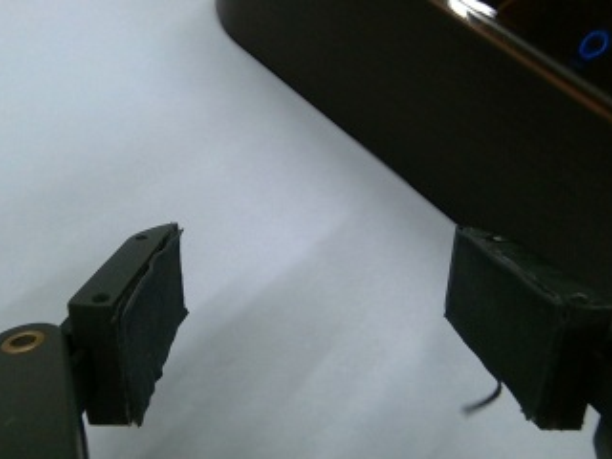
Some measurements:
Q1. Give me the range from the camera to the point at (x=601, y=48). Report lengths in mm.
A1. 207 millimetres

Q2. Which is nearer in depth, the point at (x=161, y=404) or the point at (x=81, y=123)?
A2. The point at (x=161, y=404)

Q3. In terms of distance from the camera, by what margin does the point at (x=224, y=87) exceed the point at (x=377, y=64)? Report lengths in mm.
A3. 32 millimetres

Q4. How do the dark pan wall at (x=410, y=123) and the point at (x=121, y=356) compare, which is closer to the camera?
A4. The point at (x=121, y=356)

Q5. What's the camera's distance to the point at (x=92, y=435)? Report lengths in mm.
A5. 104 millimetres

